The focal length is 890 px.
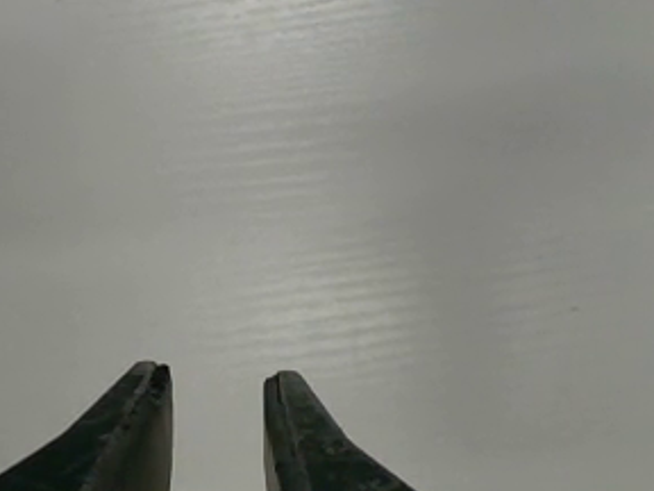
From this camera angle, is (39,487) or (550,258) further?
(550,258)

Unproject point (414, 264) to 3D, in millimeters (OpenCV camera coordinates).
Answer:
(24, 5, 246)

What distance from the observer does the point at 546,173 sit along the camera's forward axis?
0.772 feet

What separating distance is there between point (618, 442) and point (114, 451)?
0.615 ft

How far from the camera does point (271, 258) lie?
0.824 feet

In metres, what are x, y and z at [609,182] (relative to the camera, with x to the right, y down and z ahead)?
(0.072, -0.016, 0.234)

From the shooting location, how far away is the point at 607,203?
23.5 centimetres

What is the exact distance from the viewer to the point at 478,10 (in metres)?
0.227

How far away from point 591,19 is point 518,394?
0.333 ft

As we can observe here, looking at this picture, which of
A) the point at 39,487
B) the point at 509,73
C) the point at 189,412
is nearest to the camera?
the point at 39,487

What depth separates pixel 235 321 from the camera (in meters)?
0.258

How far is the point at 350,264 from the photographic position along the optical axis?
0.815 feet

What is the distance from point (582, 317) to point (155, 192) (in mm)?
122

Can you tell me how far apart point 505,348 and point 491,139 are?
0.191 feet

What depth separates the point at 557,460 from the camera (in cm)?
25.7

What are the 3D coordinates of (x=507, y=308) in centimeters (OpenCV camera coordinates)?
(4.9, 1.7, 24.6)

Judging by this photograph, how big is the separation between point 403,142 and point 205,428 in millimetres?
105

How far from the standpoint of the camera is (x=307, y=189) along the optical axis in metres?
0.244

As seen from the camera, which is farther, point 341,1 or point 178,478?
point 178,478

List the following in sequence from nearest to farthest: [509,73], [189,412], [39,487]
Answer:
[39,487]
[509,73]
[189,412]

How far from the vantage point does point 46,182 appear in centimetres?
25.3

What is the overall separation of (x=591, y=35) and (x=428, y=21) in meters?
0.040
